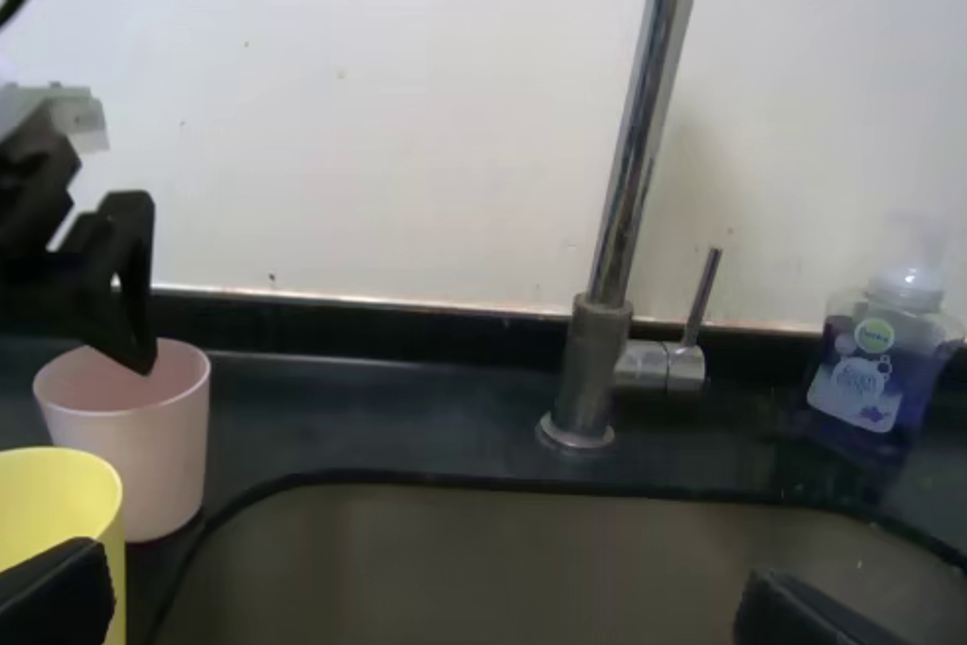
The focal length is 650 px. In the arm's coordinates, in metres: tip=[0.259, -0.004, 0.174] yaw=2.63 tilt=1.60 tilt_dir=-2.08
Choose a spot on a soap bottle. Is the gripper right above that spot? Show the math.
Soap bottle: at (892, 338)
Where the gripper would land: below the picture
Error right in the picture: about 0.305 m
Error up in the picture: about 0.316 m
Picture right, in the arm's axes = (cos(yaw), sin(yaw)) = (cos(2.63), sin(2.63)) = (-0.872, 0.490)
Picture up, in the arm's axes = (-sin(yaw), cos(yaw)) = (-0.490, -0.872)
Move = error right * picture right + error up * picture up = 0.305 * (-0.872, 0.490) + 0.316 * (-0.490, -0.872) = (-0.421, -0.126) m
New position = tip + move = (0.259, -0.004) + (-0.421, -0.126) = (-0.162, -0.130) m
Distance to move = sqrt((-0.421)^2 + (-0.126)^2) = 0.439 m
Lined up (within 0.02 m)? 0.439 >= 0.02, so no
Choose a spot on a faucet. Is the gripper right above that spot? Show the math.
Faucet: at (608, 361)
Where the gripper would land: below the picture
Error right in the picture: about 0.112 m
Error up in the picture: about 0.284 m
Picture right, in the arm's axes = (cos(yaw), sin(yaw)) = (cos(2.63), sin(2.63)) = (-0.872, 0.490)
Picture up, in the arm's axes = (-sin(yaw), cos(yaw)) = (-0.490, -0.872)
Move = error right * picture right + error up * picture up = 0.112 * (-0.872, 0.490) + 0.284 * (-0.490, -0.872) = (-0.237, -0.193) m
New position = tip + move = (0.259, -0.004) + (-0.237, -0.193) = (0.022, -0.197) m
Distance to move = sqrt((-0.237)^2 + (-0.193)^2) = 0.306 m
Lined up (within 0.02 m)? 0.306 >= 0.02, so no
